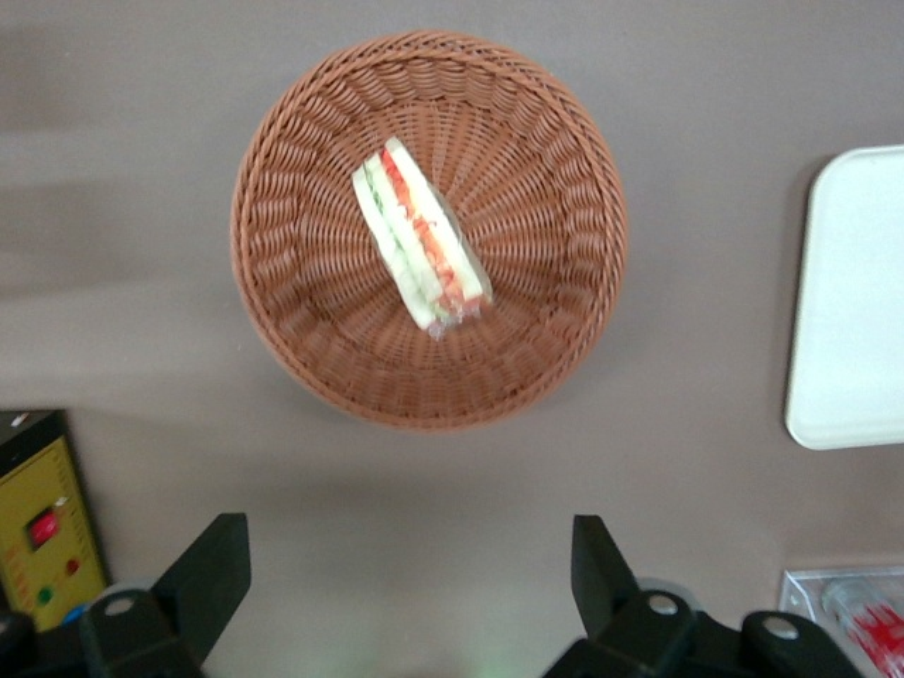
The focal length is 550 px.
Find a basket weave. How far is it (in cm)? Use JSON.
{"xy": [495, 130], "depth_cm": 42.0}
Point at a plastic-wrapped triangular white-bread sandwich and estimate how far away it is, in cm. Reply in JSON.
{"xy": [441, 278], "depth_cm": 34.6}
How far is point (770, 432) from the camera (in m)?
0.52
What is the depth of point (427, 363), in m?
0.48
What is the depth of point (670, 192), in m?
0.45
